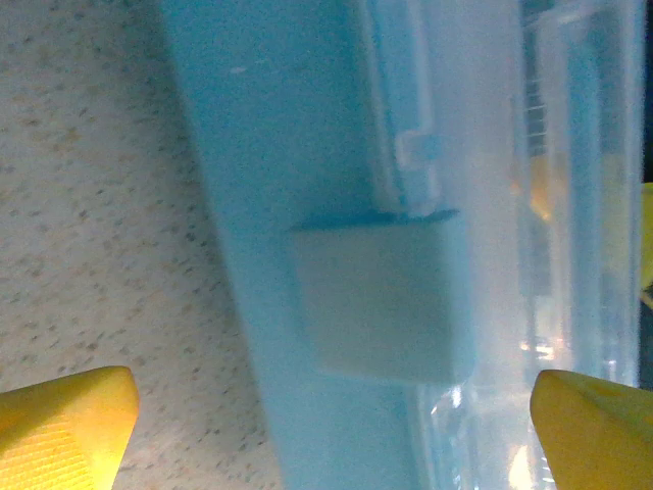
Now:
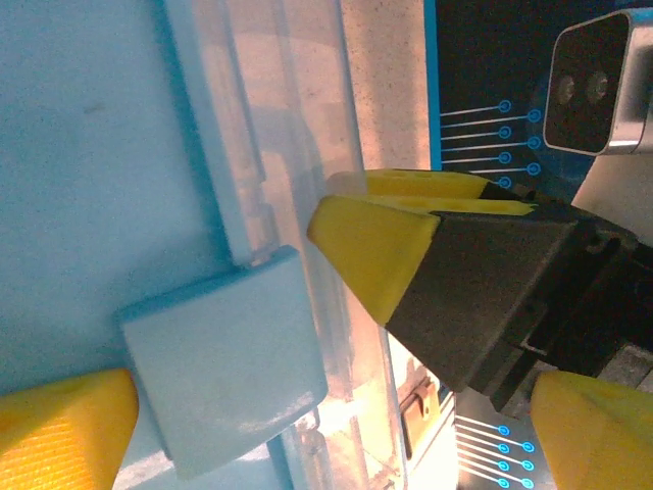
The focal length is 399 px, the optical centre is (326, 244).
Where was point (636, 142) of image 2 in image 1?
out of view
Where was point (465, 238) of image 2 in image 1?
out of view
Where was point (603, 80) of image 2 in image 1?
out of view
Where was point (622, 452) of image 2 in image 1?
on the gripper
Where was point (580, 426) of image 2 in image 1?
on the gripper
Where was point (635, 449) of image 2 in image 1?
on the gripper
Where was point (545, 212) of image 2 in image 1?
moved
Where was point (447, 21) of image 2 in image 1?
out of view
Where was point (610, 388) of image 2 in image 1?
on the gripper
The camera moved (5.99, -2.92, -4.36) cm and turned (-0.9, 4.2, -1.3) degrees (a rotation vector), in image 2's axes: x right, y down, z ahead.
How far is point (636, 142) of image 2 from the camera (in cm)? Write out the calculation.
Match in image 1: out of view, so can't triangulate
Depth ≈ 11.7 cm
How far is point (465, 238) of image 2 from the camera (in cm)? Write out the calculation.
Match in image 1: out of view, so can't triangulate
Depth ≈ 10.0 cm
